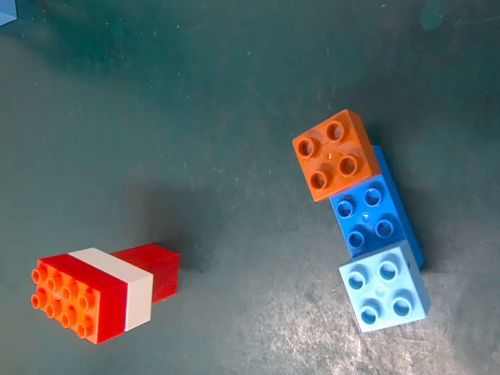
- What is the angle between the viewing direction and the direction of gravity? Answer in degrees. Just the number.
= 33
